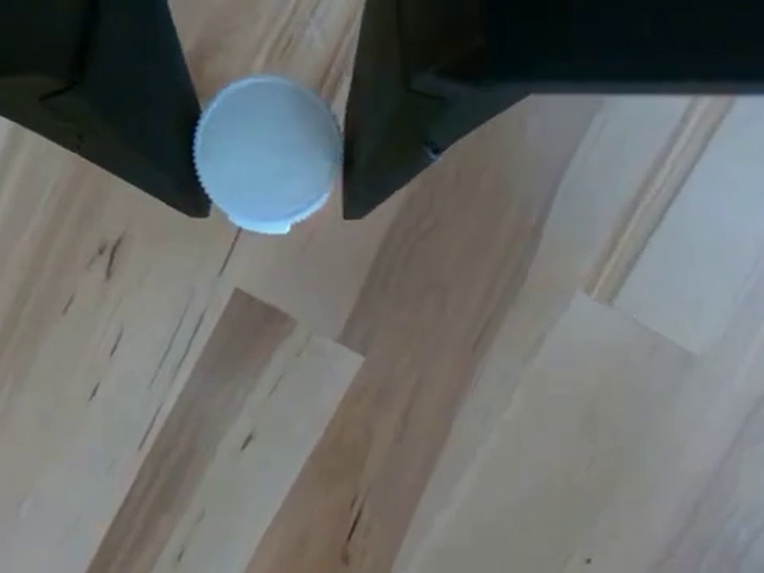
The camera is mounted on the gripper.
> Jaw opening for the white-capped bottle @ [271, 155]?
About 2.7cm
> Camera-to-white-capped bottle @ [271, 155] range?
About 9.2cm
